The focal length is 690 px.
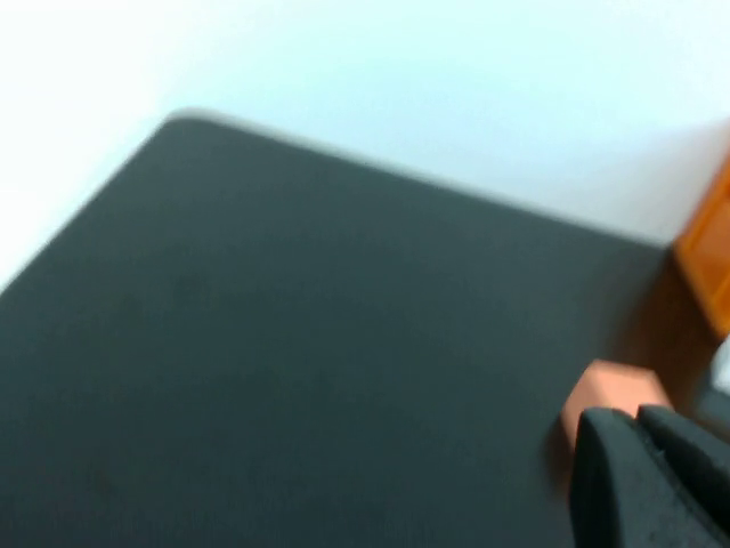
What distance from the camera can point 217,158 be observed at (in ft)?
1.82

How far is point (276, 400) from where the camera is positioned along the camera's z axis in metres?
0.35

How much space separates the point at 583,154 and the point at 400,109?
0.530 feet

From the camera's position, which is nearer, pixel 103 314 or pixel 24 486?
pixel 24 486

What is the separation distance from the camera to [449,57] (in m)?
0.57

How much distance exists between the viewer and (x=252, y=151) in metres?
0.58

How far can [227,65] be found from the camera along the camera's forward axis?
588 millimetres

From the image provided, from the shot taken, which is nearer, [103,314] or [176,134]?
[103,314]

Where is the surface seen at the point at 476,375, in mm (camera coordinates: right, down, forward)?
(68, 54, 406)

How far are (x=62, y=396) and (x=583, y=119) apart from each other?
45.6 centimetres

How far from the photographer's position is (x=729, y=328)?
0.52m

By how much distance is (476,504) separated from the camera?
12.82 inches

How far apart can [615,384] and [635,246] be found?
27.5 centimetres

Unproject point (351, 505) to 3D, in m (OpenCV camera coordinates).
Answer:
(-0.004, 0.098, 0.307)

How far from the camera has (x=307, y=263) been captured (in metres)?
0.46

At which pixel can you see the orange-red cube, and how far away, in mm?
(610, 387), 367 mm

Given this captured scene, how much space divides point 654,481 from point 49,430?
0.912 ft

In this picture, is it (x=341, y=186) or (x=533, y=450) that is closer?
(x=533, y=450)
